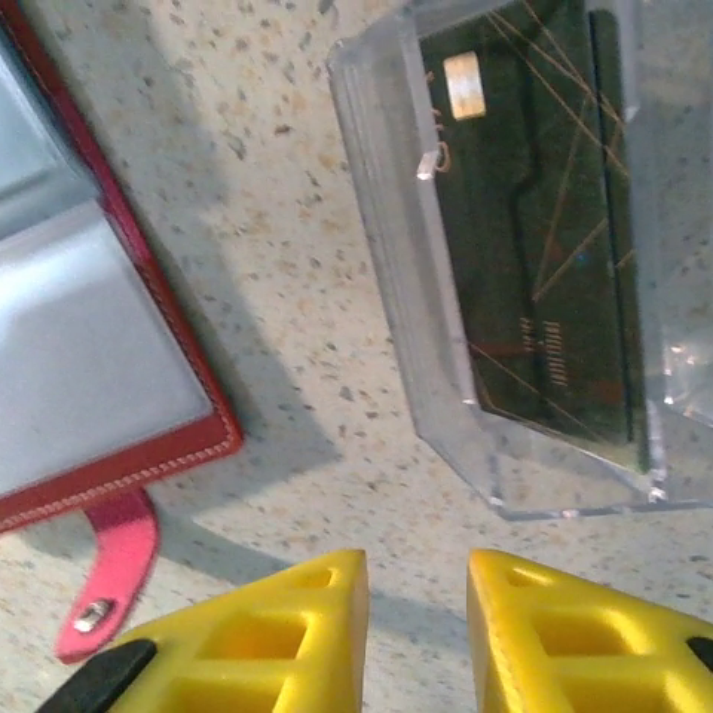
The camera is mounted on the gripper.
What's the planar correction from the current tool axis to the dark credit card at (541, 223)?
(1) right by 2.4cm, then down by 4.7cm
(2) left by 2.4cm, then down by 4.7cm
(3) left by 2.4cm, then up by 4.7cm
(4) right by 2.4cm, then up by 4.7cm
4
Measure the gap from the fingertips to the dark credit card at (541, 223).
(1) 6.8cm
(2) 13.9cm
1
